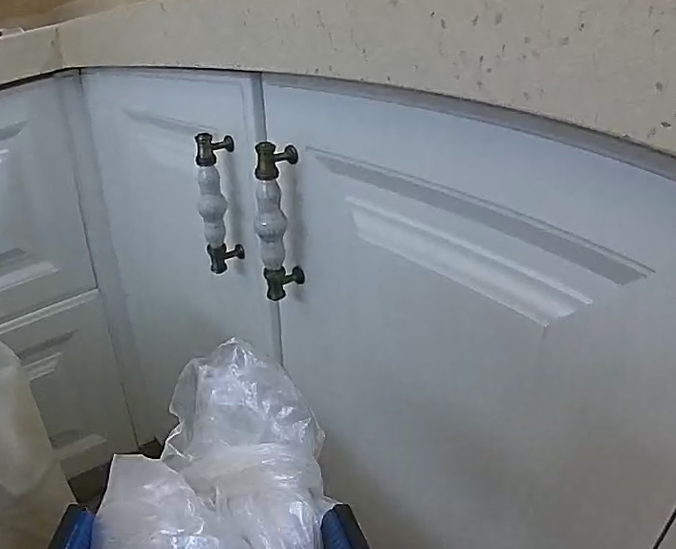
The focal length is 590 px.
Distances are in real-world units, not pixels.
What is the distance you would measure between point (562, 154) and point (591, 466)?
0.507 ft

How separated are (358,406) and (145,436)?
2.107ft

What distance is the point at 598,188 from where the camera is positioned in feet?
0.779

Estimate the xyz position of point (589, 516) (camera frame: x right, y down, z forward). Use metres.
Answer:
(0.143, 0.122, 0.282)

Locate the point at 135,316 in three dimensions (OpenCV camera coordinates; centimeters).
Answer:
(-28.8, 5.6, 80.6)

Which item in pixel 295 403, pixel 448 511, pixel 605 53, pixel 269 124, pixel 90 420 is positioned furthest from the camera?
pixel 90 420

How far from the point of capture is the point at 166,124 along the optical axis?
20.89 inches

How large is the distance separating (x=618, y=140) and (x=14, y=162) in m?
0.677

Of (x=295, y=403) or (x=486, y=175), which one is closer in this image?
(x=295, y=403)

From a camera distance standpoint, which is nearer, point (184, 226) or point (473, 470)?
point (473, 470)

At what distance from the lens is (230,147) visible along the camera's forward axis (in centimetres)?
44.8

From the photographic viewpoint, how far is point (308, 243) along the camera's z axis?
0.422 m

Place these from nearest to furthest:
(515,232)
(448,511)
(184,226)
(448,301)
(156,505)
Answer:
1. (156,505)
2. (515,232)
3. (448,301)
4. (448,511)
5. (184,226)

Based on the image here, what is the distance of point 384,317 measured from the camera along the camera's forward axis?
1.251 ft

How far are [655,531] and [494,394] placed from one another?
120 millimetres

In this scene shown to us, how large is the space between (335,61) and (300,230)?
0.492 ft

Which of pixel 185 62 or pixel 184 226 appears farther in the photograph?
pixel 184 226

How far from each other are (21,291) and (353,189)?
558 millimetres

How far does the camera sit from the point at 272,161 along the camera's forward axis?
391 millimetres

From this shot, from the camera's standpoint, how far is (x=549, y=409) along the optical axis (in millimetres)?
293

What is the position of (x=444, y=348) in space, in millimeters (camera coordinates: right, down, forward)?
(64, 42, 345)

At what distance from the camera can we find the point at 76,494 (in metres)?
0.878

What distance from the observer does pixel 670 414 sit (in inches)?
9.21
